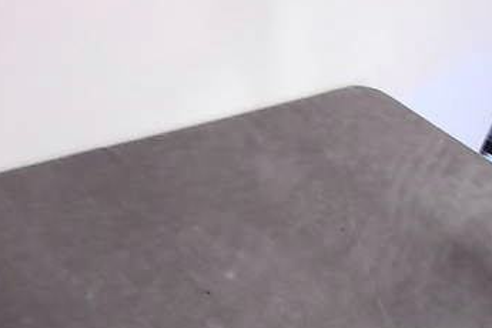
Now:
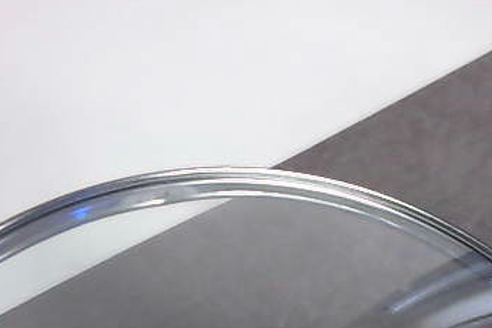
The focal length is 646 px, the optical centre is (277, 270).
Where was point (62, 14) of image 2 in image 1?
out of view
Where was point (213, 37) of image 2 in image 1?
out of view
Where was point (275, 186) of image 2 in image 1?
moved
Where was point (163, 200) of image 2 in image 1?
moved
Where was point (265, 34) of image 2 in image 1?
out of view
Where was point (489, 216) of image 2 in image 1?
[311, 225]
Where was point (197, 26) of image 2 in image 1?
out of view
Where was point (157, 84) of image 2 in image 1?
out of view
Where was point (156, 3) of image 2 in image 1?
out of view
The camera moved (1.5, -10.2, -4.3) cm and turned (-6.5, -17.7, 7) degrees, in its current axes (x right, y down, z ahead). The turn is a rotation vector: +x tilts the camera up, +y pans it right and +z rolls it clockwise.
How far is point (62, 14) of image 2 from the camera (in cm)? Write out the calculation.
In image 1: out of view, so can't triangulate
Depth by eye ≈ 62.0 cm
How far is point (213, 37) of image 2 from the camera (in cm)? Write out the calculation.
In image 1: out of view, so can't triangulate
Depth by eye ≈ 73.2 cm
